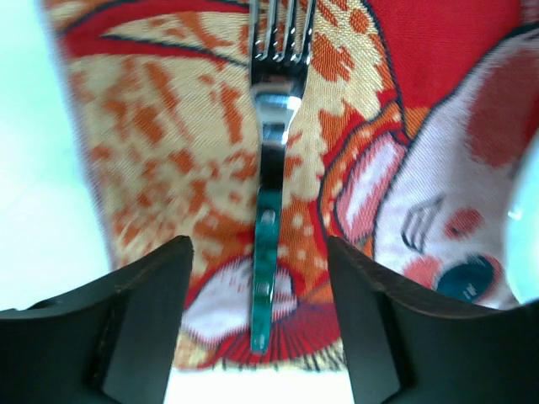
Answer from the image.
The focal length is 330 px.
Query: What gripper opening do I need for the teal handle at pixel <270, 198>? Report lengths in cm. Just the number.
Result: 1.2
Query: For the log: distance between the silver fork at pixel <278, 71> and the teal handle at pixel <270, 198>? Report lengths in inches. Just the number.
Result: 2.2
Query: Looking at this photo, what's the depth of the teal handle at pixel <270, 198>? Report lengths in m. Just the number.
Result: 0.153
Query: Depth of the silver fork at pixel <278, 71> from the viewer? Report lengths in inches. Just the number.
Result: 5.1
